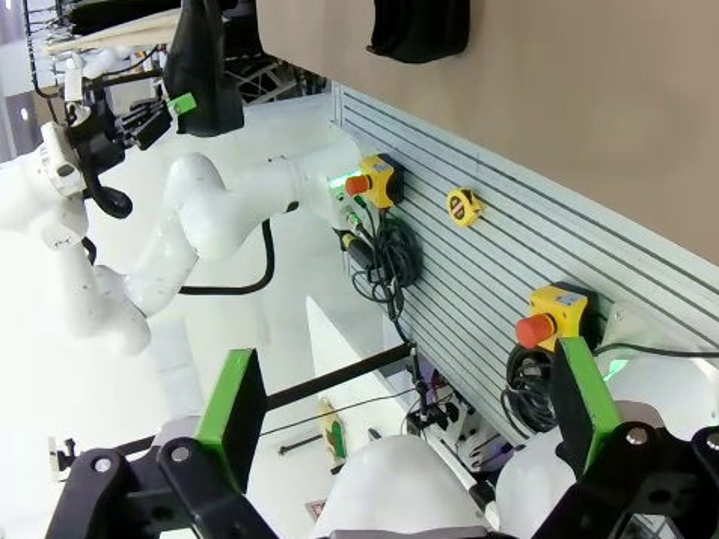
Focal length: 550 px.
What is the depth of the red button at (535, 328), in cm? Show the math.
Physical size ~ 4.9 cm
Edge pixels: (517, 340), (550, 319)
Size in pixels = sqrt((550 - 517)**2 + (340 - 319)**2) = 39 px
Depth = focal length * physical size / size in pixels = 550 * 4.9 / 39 = 69.1 cm
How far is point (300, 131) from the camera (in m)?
2.26
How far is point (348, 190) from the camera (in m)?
1.02
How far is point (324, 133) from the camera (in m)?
2.30
